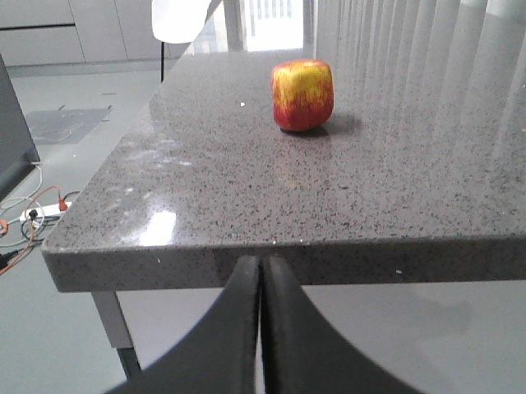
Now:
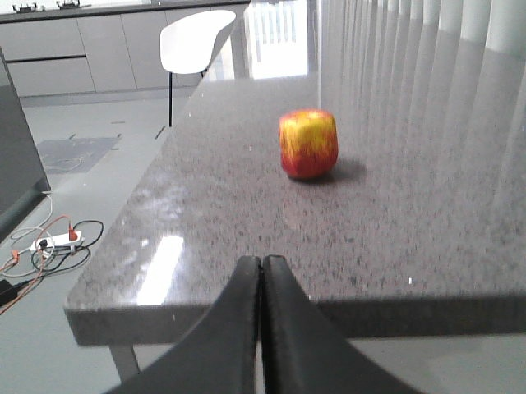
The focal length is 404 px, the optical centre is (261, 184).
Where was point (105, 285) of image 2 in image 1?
[86, 230]
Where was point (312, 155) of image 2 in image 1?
[306, 105]
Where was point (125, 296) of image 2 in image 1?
[107, 240]
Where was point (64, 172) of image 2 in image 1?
[53, 143]
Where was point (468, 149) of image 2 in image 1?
[468, 105]
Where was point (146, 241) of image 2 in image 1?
[131, 189]
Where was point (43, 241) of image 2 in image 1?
[33, 211]
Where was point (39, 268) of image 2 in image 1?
[29, 237]
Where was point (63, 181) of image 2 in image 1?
[53, 152]
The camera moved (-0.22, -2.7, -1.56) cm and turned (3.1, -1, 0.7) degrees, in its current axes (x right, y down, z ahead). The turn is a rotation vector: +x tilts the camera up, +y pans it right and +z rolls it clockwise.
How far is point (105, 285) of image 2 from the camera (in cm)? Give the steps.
Same point in image 1: (86, 230)
Lens distortion: small
Corrected for the turn = (86, 230) rotated by (-3.1, 1, -0.7) degrees = (94, 254)
Parallax in y = 254 - 285 = -31 px
Pixels from centre = 254 - 184 = 70 px
Depth = (focal length × move down - pixels from centre × move ahead) / parallax = (404 × (-2.7) - 70 × (-1.56)) / (-31) = (-1090.8 - (-109.2)) / (-31) = -981.6 / (-31) = 31.7 cm
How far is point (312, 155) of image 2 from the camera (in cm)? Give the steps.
Same point in image 1: (306, 105)
Lens distortion: small
Corrected for the turn = (306, 105) rotated by (-3.1, 1, -0.7) degrees = (312, 127)
Parallax in y = 127 - 155 = -28 px
Pixels from centre = 127 - 184 = -57 px
Depth = (focal length × move down - pixels from centre × move ahead) / parallax = (404 × (-2.7) - (-57) × (-1.56)) / (-28) = (-1090.8 - 88.92) / (-28) = -1179.72 / (-28) = 42.1 cm
